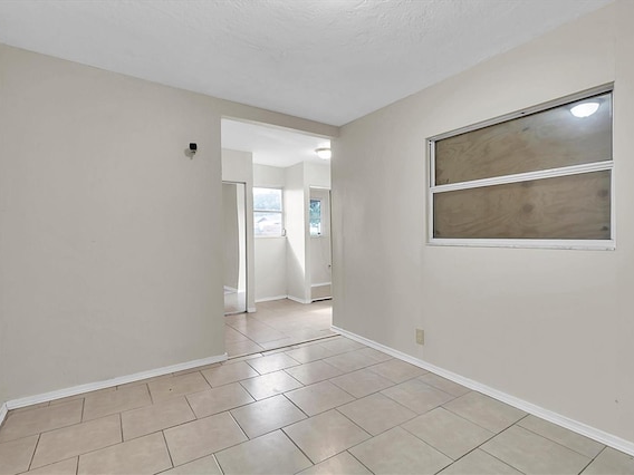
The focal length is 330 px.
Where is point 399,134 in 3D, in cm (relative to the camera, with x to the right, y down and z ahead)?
(80, -100, 319)

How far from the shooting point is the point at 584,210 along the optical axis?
6.52ft

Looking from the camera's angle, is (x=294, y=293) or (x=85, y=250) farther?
(x=294, y=293)

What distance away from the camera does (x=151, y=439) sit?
2.00 m

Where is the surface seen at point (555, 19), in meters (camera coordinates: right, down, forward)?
(1.44, -1.31, 1.96)

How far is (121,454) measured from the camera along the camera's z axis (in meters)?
1.88

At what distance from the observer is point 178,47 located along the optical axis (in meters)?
2.34

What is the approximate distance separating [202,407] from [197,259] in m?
1.28

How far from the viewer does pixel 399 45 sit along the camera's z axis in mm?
2265

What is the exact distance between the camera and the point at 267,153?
5.24 metres

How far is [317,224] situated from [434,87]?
163 inches

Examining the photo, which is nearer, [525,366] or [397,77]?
[525,366]

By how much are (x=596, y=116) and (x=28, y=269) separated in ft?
12.7

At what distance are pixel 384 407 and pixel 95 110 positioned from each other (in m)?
3.11

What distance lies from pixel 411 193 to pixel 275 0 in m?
1.88

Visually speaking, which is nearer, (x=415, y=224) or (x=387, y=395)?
(x=387, y=395)

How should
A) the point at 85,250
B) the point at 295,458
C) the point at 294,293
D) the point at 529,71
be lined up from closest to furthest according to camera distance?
the point at 295,458 < the point at 529,71 < the point at 85,250 < the point at 294,293

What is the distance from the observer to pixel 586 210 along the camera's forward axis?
1977 mm

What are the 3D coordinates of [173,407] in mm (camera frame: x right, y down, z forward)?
(-995, 1186, 2370)

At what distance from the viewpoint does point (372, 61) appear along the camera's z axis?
249 cm

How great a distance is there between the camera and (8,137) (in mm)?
2403

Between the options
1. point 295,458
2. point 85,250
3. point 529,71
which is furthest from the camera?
point 85,250

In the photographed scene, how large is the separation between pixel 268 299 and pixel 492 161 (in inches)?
183
